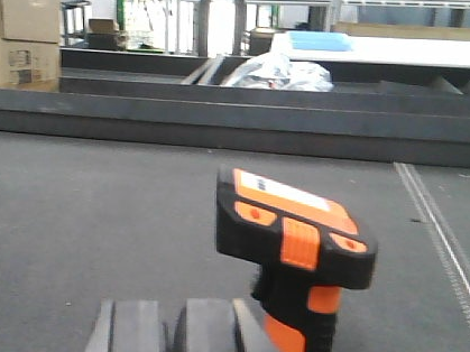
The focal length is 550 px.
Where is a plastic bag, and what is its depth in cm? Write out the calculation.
Pixel: (269, 71)
Endpoints: (236, 69), (328, 73)
Size in the image = √((328 - 236)² + (73 - 69)²) = 92 px
Actual size ≈ 27.1 cm
Distance from the camera = focal length · actual size / size in the image = 550 · 27.1 / 92 = 162.0 cm
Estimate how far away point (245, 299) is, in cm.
53.3
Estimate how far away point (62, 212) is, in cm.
71.1
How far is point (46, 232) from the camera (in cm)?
66.1
